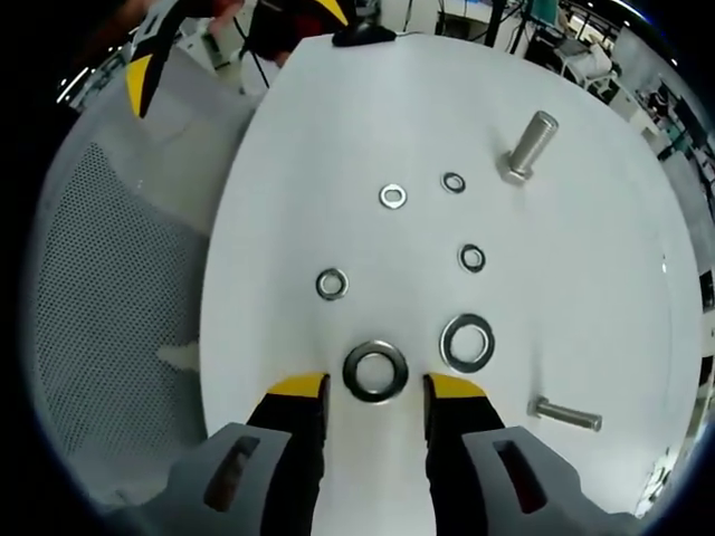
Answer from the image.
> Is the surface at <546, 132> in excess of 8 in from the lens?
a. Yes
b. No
b.
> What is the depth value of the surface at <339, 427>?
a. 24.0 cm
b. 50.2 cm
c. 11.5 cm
c.
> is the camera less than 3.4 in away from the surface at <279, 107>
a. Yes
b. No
b.
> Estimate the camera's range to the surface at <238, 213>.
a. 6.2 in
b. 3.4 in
a.
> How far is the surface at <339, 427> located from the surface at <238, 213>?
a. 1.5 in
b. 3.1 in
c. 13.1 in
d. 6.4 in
d.
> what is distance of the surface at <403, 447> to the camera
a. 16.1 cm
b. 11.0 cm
b.
